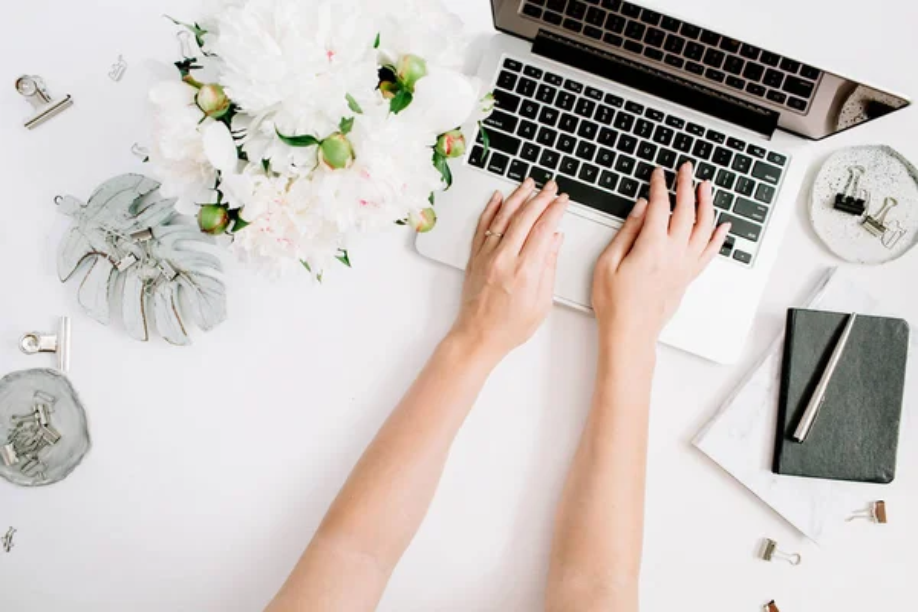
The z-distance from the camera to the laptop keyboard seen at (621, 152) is 85.3 centimeters.
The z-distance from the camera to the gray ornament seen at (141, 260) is 86.6 centimeters.
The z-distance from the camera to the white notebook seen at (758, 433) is 87.1 centimeters.
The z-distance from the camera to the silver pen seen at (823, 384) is 85.4 centimeters.
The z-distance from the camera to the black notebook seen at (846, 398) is 86.0 centimeters.
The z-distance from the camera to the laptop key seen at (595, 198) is 86.2 centimeters.
